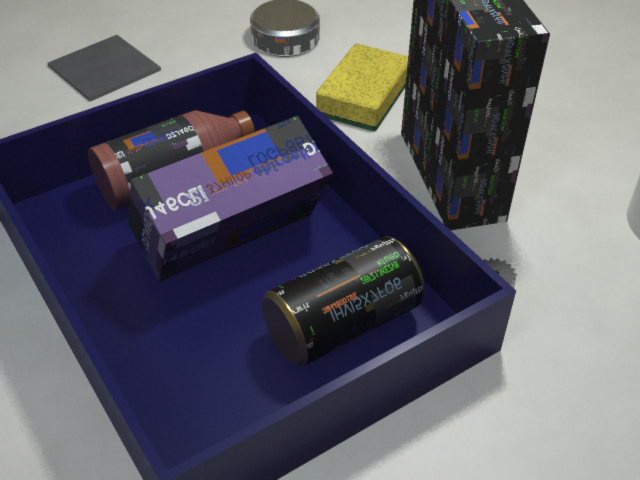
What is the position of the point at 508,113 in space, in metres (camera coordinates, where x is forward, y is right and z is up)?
(0.704, 0.160, 0.108)

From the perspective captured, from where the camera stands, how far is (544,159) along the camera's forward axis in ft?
2.853

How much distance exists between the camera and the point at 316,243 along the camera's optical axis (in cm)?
77.5

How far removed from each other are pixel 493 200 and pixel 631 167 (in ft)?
0.612

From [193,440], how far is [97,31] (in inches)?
24.27

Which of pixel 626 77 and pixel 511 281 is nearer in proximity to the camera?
pixel 511 281

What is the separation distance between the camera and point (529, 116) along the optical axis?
71.2cm

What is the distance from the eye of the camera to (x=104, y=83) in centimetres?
95.4

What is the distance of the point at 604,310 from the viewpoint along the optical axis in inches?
28.47

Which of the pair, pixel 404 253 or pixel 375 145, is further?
pixel 375 145

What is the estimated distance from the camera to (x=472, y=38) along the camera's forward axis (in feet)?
2.148

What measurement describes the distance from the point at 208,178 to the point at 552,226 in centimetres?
33.5

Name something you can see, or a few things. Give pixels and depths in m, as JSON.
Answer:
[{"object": "sponge", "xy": [363, 87], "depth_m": 0.905}, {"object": "bottle", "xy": [160, 149], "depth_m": 0.782}]

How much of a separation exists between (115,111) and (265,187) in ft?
0.670

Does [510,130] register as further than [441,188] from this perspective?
No

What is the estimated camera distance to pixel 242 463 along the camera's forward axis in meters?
0.563

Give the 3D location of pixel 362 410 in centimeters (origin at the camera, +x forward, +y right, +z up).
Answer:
(61.6, 3.2, -12.7)

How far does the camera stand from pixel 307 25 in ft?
3.248
